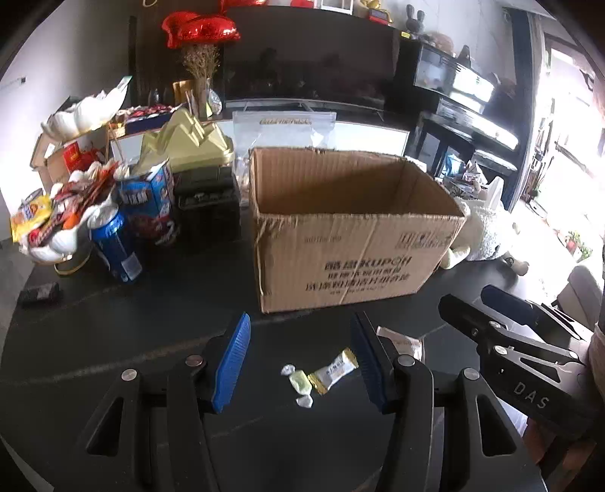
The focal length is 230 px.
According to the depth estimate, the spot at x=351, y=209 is 36.3 cm from the camera.
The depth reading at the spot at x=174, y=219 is 33.8 cm.
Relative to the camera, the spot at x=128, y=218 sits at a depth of 28.7 cm.
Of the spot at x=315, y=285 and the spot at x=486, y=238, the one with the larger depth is the spot at x=486, y=238.
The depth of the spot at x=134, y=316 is 25.3 cm.
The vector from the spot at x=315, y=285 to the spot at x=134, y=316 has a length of 25.0 cm.
